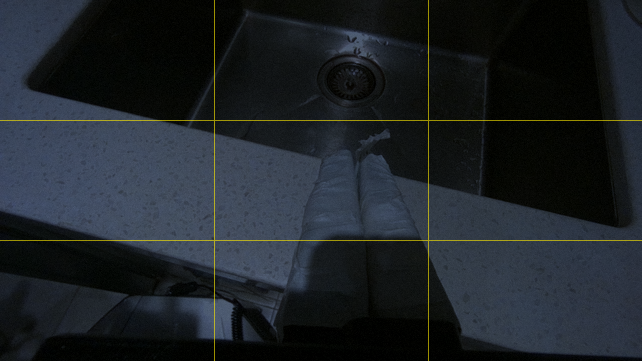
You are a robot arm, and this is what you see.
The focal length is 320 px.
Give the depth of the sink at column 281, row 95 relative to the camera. ~55.6 centimeters
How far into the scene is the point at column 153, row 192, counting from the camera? ~23.3 centimeters
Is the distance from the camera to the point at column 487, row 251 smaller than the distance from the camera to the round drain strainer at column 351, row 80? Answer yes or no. Yes
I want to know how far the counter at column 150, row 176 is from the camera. ~23.8 centimeters
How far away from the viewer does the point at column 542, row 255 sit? ~21.4 centimeters
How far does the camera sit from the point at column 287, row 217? ~22.9 centimeters
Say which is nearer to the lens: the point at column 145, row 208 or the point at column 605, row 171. The point at column 145, row 208
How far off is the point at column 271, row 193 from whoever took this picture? ~23.8 centimeters
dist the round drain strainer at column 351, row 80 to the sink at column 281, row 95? ~12.7 centimeters
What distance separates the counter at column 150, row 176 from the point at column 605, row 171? ~37.1 centimeters
